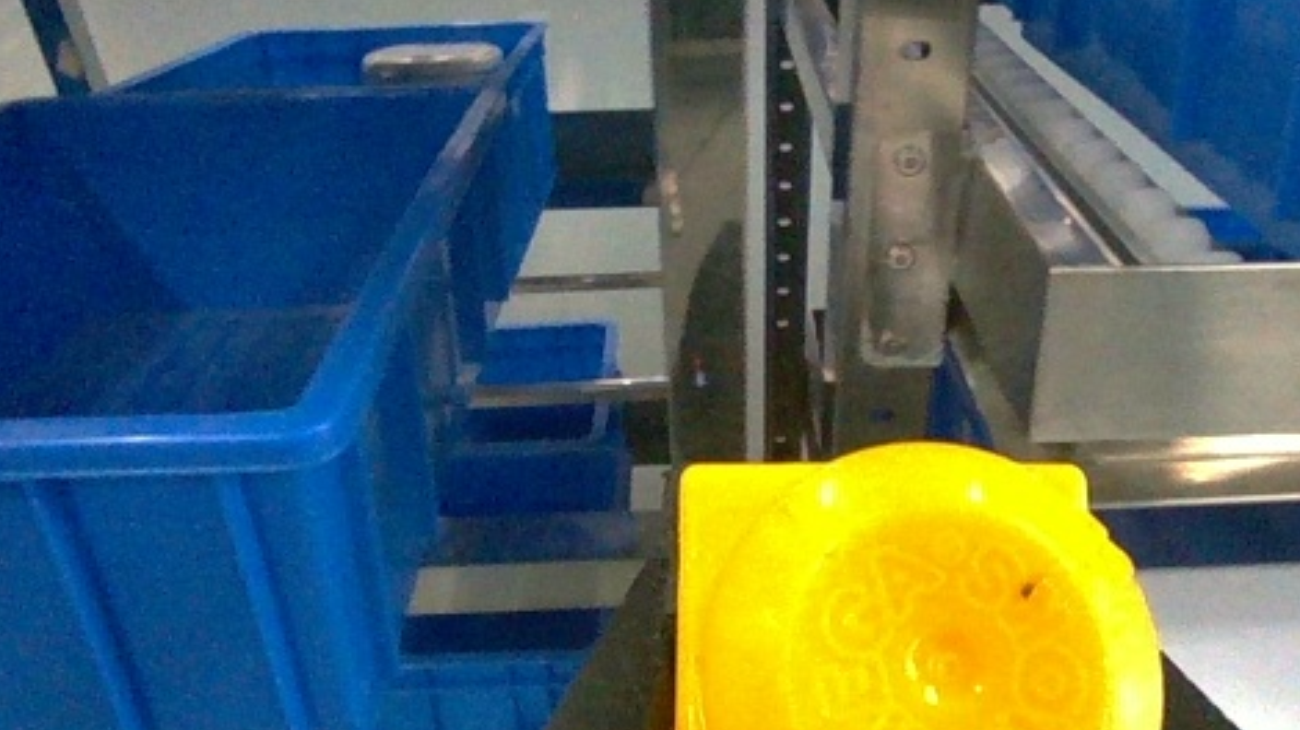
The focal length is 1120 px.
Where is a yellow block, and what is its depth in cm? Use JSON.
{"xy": [922, 676], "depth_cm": 6.8}
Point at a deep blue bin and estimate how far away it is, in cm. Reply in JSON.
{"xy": [153, 358], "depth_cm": 79.9}
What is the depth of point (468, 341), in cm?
71.1
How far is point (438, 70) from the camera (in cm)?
107.8
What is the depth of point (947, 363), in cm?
57.0
